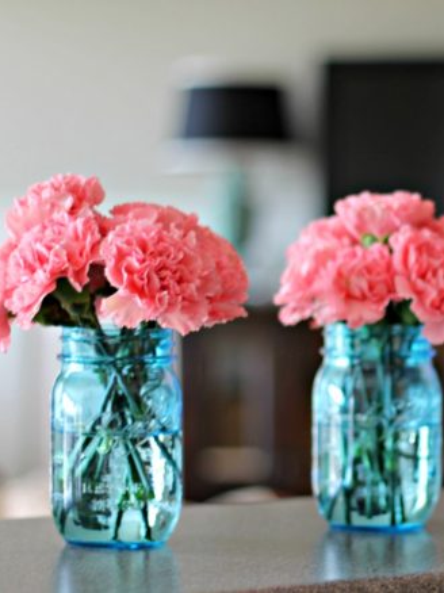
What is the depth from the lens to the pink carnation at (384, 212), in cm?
132.7
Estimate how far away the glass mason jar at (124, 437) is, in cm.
126.3
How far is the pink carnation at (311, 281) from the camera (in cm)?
132.3
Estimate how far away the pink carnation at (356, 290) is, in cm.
130.5
